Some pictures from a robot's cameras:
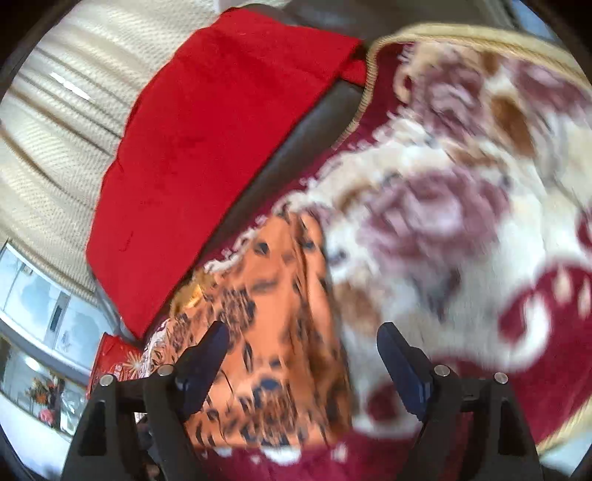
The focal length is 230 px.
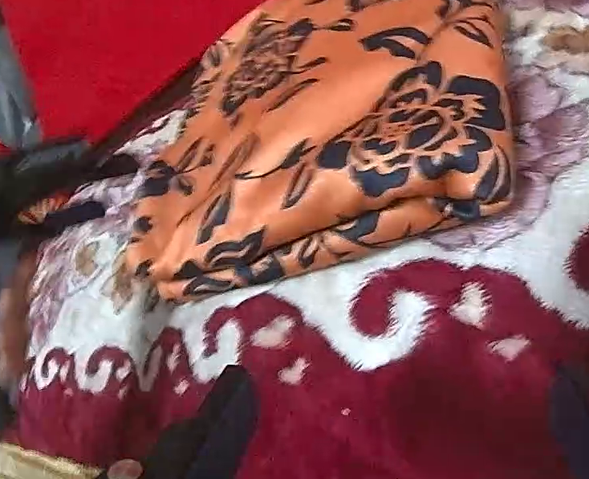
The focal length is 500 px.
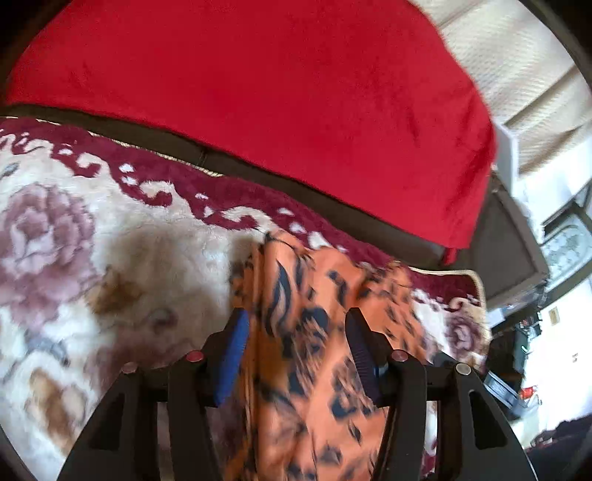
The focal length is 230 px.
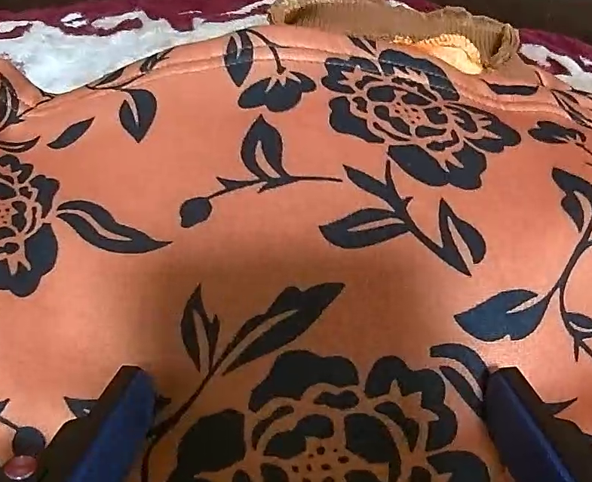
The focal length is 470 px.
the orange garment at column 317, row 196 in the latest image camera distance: 14.0 centimetres
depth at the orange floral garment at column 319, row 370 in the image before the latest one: 14.1 centimetres
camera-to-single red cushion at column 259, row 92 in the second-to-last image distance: 25.5 centimetres
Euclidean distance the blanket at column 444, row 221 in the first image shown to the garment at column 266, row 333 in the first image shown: 17.3 centimetres
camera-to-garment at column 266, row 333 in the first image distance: 18.6 centimetres
